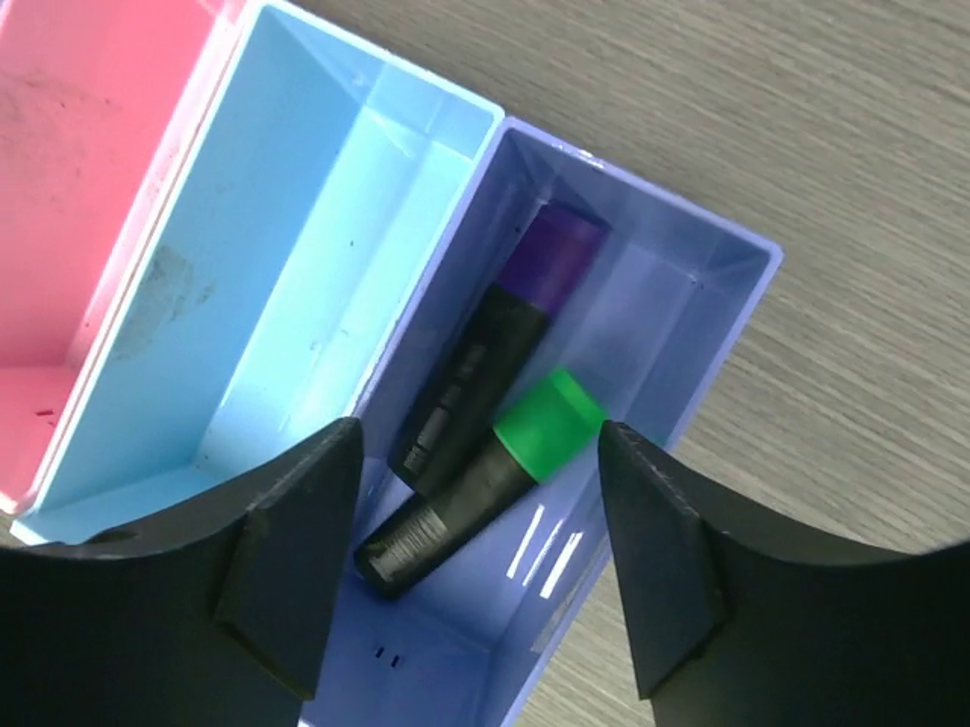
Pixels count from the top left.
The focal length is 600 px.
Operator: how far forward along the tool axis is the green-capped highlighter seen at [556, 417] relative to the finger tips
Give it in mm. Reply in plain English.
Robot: Measured along the approach axis, the fingertips are short of the green-capped highlighter seen at [556, 417] by 31 millimeters.
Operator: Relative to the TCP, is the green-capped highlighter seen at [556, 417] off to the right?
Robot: yes
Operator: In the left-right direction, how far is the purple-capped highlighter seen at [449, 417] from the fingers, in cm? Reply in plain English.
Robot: The left-right offset of the purple-capped highlighter seen at [449, 417] with respect to the end effector is 1.1 centimeters left.
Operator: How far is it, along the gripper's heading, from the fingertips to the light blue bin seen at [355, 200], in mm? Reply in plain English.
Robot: The light blue bin seen at [355, 200] lies ahead of the gripper tips, along the gripper axis, by 108 millimeters.
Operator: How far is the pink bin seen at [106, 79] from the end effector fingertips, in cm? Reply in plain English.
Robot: The distance separating the pink bin seen at [106, 79] from the fingertips is 18.2 centimeters.
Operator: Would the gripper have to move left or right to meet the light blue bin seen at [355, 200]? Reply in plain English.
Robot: The lateral correction needed for the light blue bin seen at [355, 200] is to the left.
